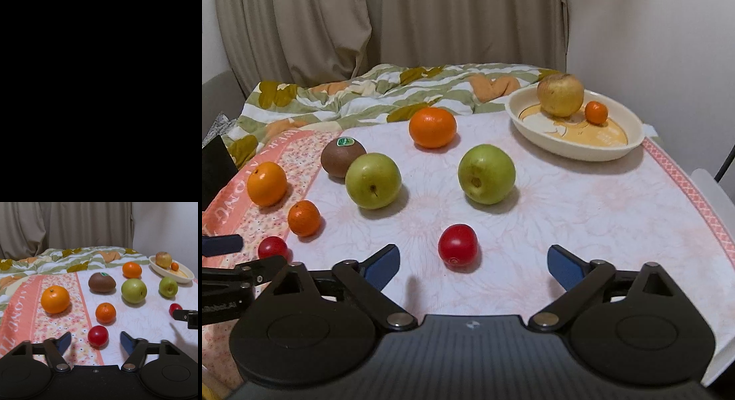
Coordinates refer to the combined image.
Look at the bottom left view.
<question>What's the grasp width for the small red tomato located at x=97, y=335 (centimetres)? Number only.</question>
<answer>3.1</answer>
<question>The small mandarin located at x=105, y=312 and the small red tomato located at x=97, y=335: which is further from the camera?</question>
<answer>small mandarin</answer>
<question>Distance, the kiwi located at x=102, y=282 to the small mandarin located at x=105, y=312 (centimetres)? Number only.</question>
<answer>8.5</answer>
